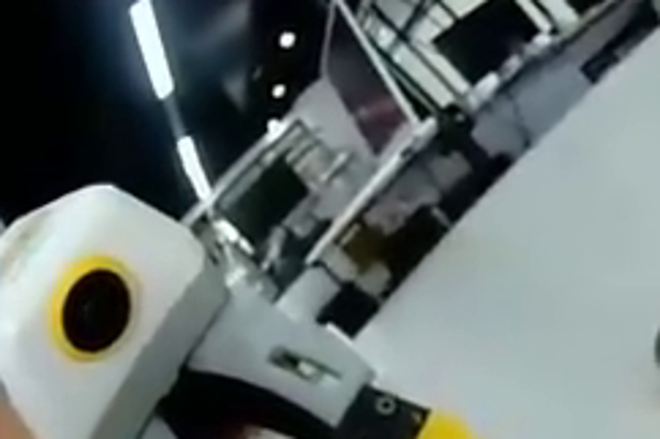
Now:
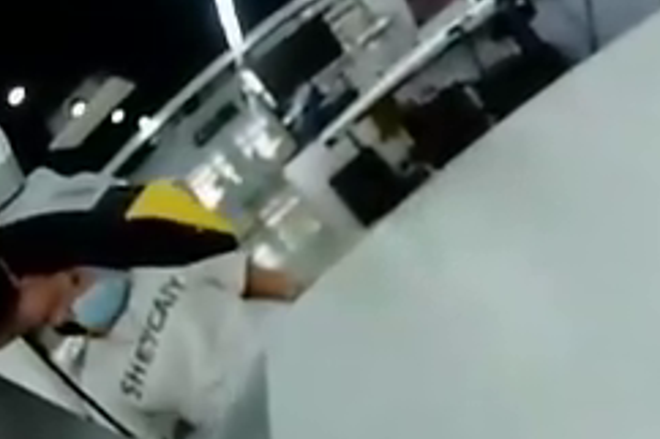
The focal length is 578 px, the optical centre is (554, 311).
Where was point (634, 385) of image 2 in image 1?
[552, 359]
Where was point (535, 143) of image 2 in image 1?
[484, 232]
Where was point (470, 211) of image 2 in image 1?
[438, 293]
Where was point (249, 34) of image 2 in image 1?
[216, 184]
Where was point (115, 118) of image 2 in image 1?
hidden
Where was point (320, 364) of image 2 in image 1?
hidden
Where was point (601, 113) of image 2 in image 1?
[531, 196]
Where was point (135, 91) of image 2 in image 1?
hidden
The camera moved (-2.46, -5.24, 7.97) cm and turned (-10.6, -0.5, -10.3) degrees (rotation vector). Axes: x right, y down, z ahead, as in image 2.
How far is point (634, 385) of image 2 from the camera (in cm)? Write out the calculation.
Same point in image 1: (552, 359)
Lens distortion: small
Corrected for the turn = (552, 359) rotated by (10.6, 0.5, 10.3) degrees = (558, 252)
Disparity in y = 252 − 385 = -133 px
Pixels from centre = 252 − 311 = -59 px
Depth = (focal length × move down − pixels from centre × move ahead) ÷ disparity = (578 × (-5.24) − (-59) × 7.97) ÷ (-133) = (-3028.72 − (-470.23)) ÷ (-133) = -2558.49 ÷ (-133) = 19.2 cm
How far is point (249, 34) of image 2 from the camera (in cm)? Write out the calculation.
Same point in image 1: (216, 184)
Lens distortion: too large to triangulate
Estimated depth ≈ 397.0 cm
